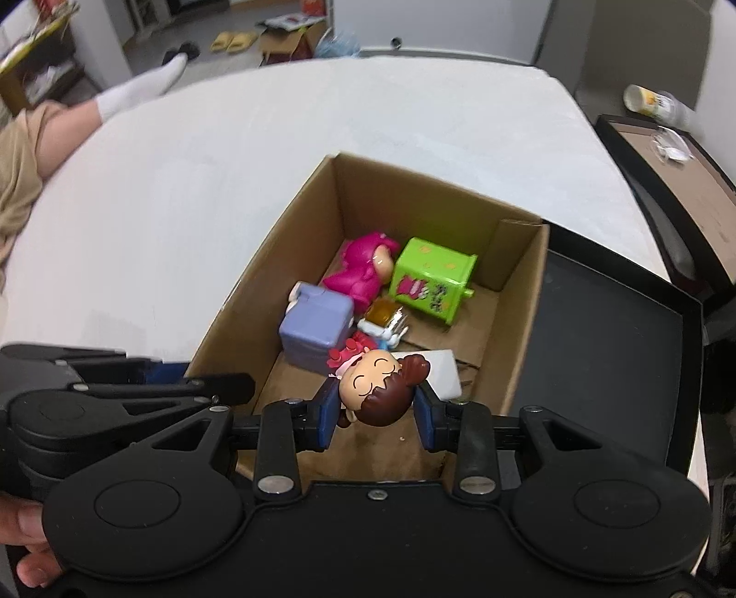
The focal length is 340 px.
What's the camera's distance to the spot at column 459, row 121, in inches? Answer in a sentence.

The spot at column 459, row 121 appears at a camera distance of 15.6 in.

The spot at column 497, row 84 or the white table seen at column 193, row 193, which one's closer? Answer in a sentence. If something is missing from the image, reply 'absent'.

Of the spot at column 497, row 84 and the white table seen at column 193, row 193, the one nearer the lens is the white table seen at column 193, row 193.

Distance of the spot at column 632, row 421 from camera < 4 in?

Nope.

